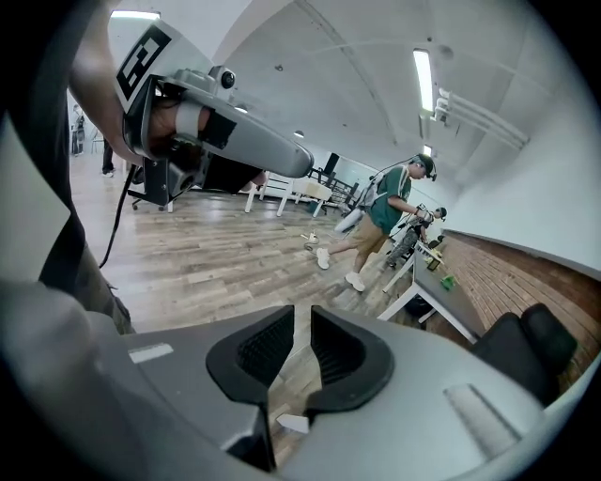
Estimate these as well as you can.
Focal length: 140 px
Can you tell how far pixel (371, 309) is from the camera? Roughly is fine. 143 cm.
For pixel (392, 178) and pixel (373, 308), whose distance to the camera is larger? Pixel (373, 308).
For the log: distance between pixel (373, 308) and pixel (216, 266)? Roughly is fine. 173 cm.
does pixel (216, 266) sit further than 48 cm away from the lens
(yes/no) Yes.
Distance of pixel (416, 240) relative to pixel (374, 233)? Roughly is fine. 197 cm.
Which is nearer to the camera, would you say: pixel (416, 240) or pixel (340, 212)? Pixel (416, 240).
Give me the range from the camera to pixel (374, 233). Roughly is fine. 131 cm.
